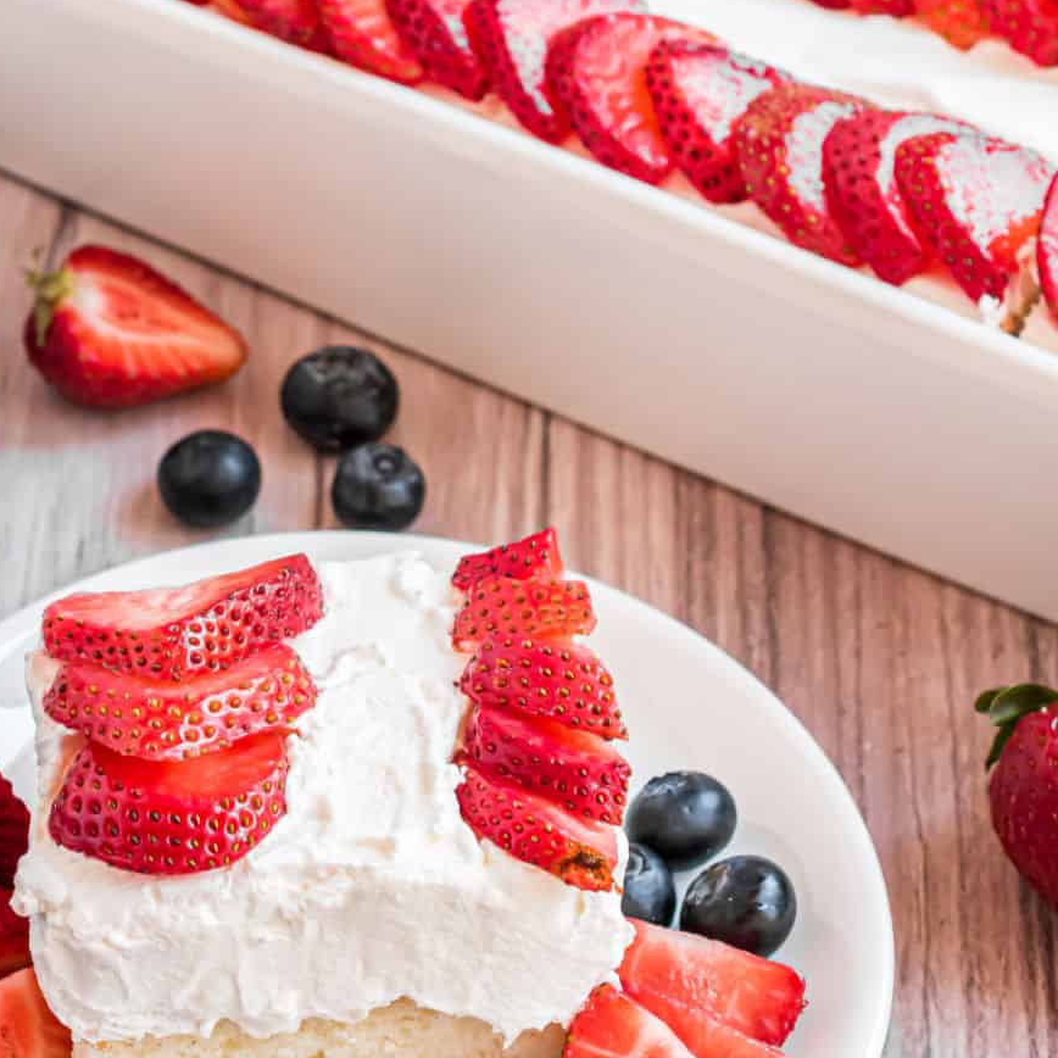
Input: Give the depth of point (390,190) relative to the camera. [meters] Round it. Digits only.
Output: 0.64
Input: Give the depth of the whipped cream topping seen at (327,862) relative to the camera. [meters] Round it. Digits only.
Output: 0.50
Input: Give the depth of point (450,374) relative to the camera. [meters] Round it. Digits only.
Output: 0.67
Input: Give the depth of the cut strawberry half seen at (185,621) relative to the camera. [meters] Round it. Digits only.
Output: 0.52
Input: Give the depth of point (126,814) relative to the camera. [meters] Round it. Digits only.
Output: 0.50
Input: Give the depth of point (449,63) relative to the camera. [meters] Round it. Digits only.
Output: 0.62
